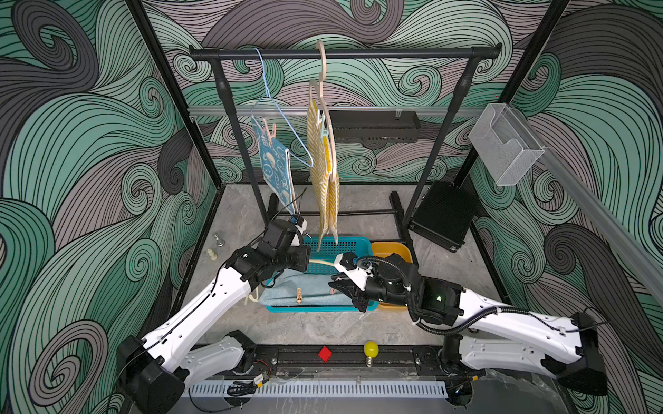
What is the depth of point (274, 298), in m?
0.778
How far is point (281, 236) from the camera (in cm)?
56.5
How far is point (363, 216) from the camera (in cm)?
109.7
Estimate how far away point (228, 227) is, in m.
1.082
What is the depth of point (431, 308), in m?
0.483
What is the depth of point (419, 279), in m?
0.511
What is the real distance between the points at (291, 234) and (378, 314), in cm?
47.3
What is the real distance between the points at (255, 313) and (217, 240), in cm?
33.0
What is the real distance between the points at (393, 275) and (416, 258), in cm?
51.9
